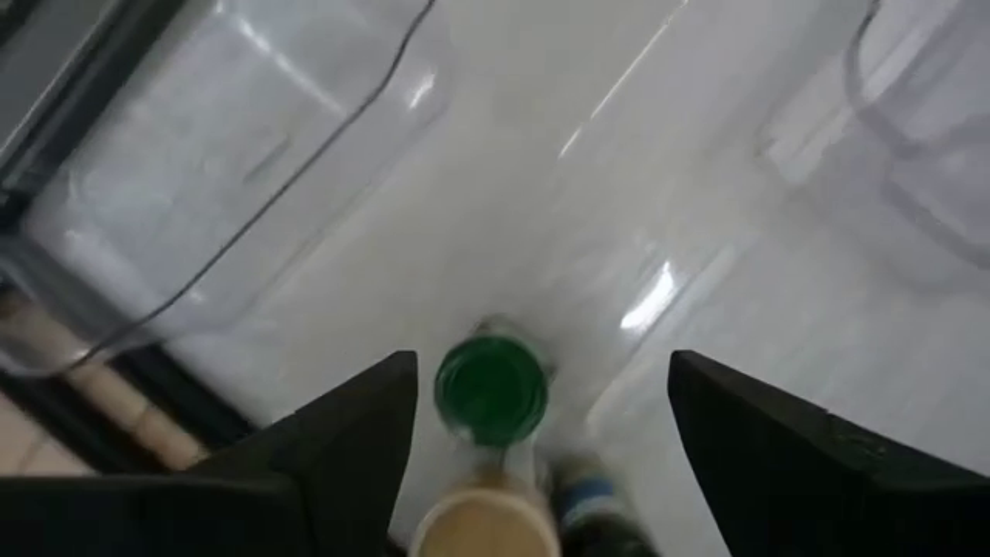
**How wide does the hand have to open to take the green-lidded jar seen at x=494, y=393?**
That'd be about 4.5 cm.

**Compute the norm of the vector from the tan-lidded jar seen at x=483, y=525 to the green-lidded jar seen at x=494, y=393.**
Just about 5.0 cm.

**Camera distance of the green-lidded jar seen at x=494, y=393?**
Approximately 19.4 cm.

